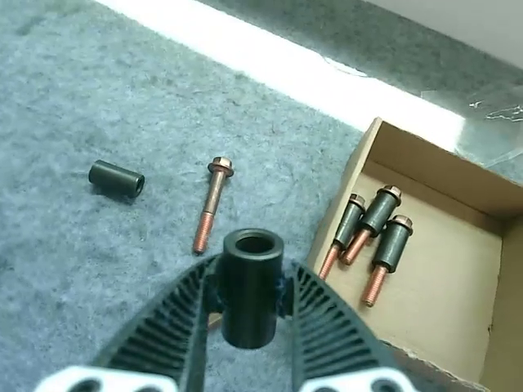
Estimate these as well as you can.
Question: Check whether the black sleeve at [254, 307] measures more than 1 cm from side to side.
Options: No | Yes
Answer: Yes

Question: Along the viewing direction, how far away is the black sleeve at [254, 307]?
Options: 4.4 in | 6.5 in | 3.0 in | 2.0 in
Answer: 4.4 in

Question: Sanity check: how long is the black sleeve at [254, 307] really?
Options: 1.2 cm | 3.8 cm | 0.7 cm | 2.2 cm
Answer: 3.8 cm

